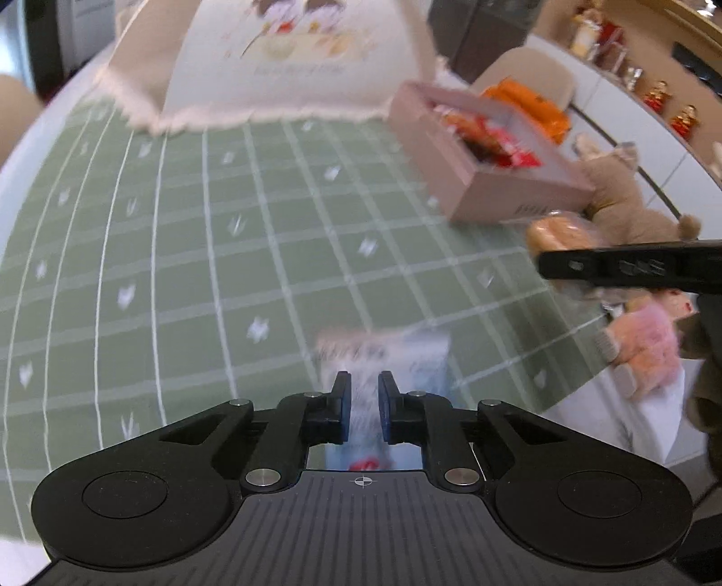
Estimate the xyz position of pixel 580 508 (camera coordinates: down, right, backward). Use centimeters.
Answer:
(3.9, 4.1, -4.4)

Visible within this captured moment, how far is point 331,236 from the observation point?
0.273m

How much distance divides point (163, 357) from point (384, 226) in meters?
0.206

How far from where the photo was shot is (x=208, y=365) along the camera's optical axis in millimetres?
195

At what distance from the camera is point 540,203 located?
0.315 meters

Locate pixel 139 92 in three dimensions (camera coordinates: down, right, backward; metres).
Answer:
(-0.311, -0.333, -0.354)

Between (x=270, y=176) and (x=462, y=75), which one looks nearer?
(x=270, y=176)

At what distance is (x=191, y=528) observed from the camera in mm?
42

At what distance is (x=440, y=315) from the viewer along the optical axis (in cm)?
25.2

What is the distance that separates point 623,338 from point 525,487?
0.968 ft

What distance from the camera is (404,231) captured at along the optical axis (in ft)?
0.961

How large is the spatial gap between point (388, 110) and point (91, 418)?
1.540 ft

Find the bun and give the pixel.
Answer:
[557,235]

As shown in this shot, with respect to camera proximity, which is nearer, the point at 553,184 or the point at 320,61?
the point at 553,184

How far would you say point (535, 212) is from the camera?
326 mm

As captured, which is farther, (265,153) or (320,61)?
(320,61)

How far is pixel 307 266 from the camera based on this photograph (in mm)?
252

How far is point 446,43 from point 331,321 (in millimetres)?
1903

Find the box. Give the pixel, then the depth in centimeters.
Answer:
(492, 180), 27.3 centimeters
